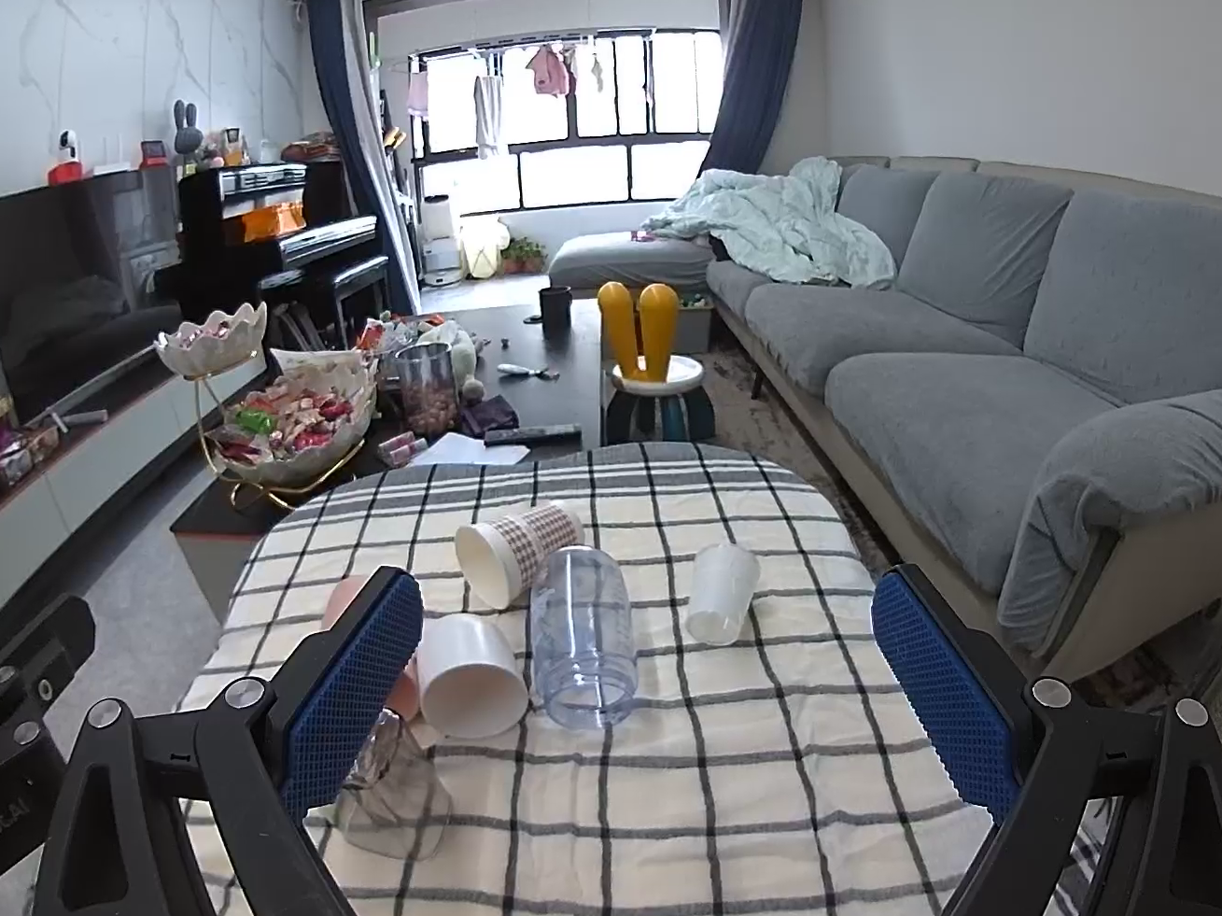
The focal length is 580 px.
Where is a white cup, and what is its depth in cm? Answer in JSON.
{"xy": [723, 579], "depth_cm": 40.1}
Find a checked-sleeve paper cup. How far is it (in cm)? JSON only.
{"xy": [500, 554], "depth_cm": 41.3}
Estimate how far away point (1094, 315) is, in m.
1.00
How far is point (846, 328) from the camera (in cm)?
138.7
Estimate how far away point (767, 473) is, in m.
0.61
